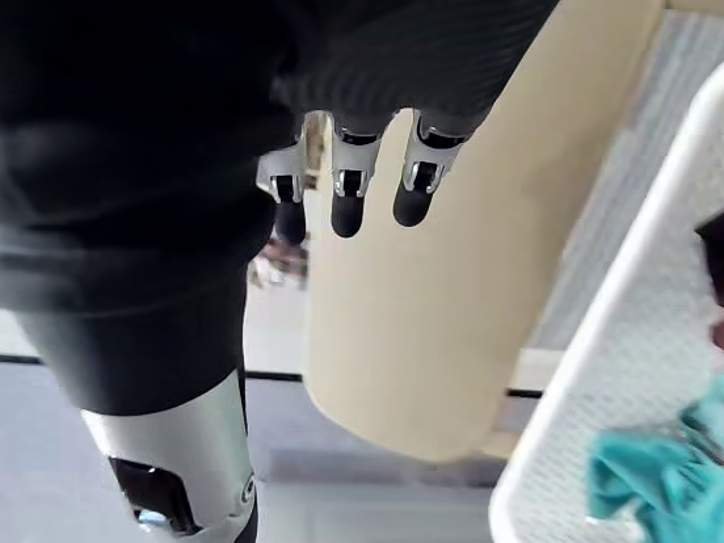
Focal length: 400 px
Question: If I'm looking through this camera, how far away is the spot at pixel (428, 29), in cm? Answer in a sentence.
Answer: The spot at pixel (428, 29) appears at a camera distance of 6.4 centimetres.

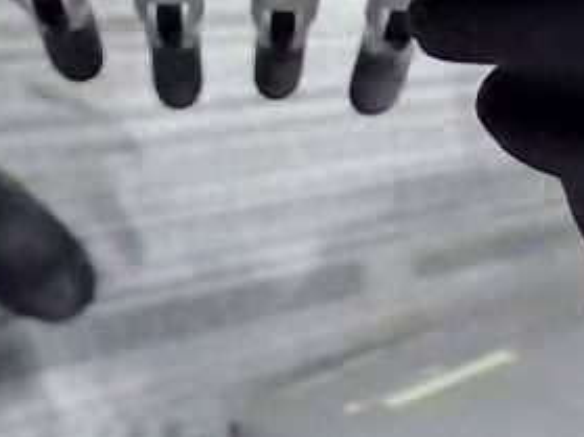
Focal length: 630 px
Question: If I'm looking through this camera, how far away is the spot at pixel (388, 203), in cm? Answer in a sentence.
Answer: The spot at pixel (388, 203) appears at a camera distance of 55.2 centimetres.

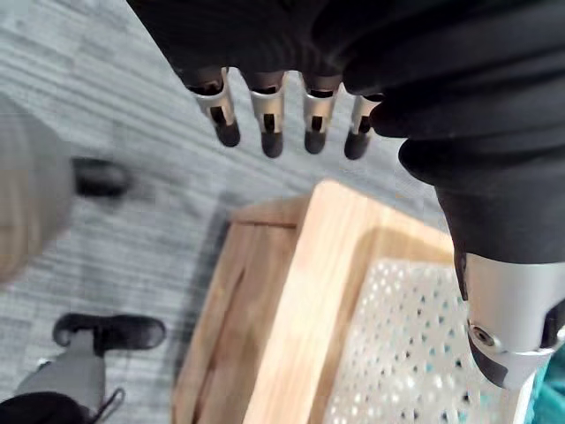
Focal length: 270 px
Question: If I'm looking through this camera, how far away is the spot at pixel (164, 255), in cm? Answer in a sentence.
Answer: The spot at pixel (164, 255) appears at a camera distance of 57.5 centimetres.

